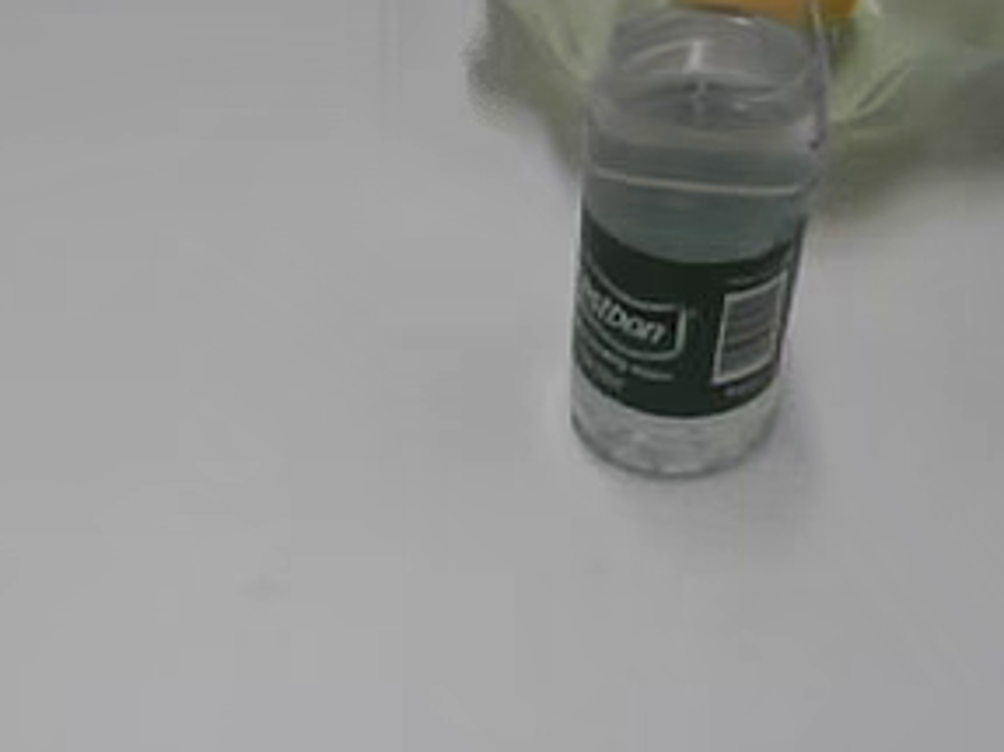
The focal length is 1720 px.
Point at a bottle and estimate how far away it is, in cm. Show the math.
Location: (708, 99)
Opposite edges: (591, 128), (824, 145)
Size in pixels = √((824 - 591)² + (145 - 128)²) = 234 px
Physical size ≈ 5.6 cm
Distance = focal length × physical size / size in pixels = 1720 × 5.6 / 234 = 41.2 cm
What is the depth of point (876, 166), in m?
0.576
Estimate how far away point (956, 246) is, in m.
0.548
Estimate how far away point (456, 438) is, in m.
0.493
